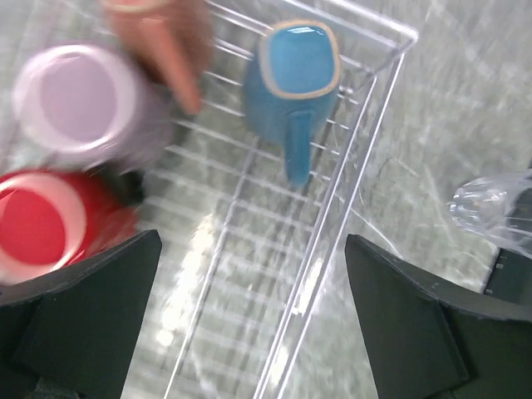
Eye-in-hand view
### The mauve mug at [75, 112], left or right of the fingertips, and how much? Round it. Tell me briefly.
12 cm to the left or so.

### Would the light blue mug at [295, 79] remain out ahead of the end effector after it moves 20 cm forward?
No.

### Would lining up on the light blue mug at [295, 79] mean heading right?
Yes.

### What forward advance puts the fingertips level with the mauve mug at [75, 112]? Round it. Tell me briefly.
That'd be 10 cm.

